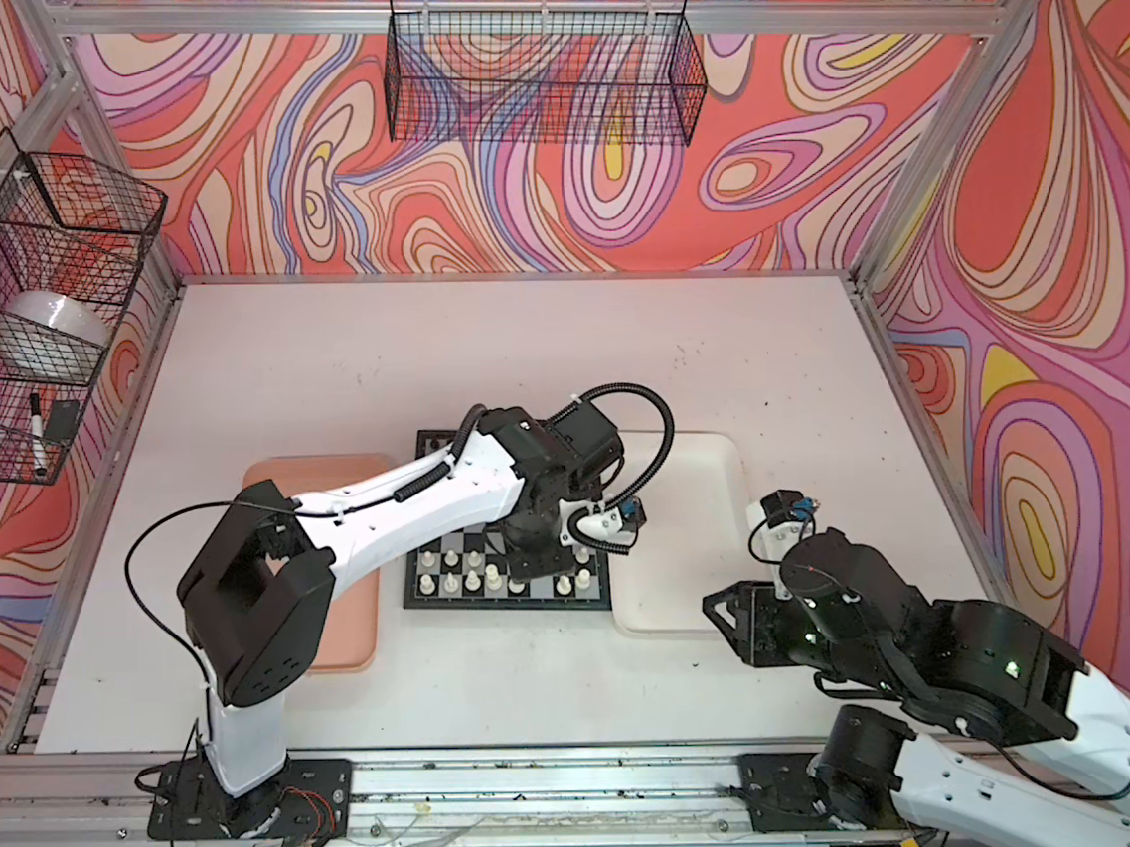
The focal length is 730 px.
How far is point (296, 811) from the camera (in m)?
0.733
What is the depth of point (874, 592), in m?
0.500
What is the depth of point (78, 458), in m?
1.003
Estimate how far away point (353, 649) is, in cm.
85.4
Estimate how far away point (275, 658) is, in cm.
46.9
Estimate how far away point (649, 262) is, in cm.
126.5
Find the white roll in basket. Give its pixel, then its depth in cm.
(49, 334), 71.1 cm
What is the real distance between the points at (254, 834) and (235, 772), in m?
0.172
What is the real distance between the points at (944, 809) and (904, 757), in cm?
4.8
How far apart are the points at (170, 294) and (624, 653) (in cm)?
93.0
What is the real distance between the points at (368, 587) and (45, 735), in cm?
37.3
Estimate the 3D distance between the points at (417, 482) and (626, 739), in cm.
46.5
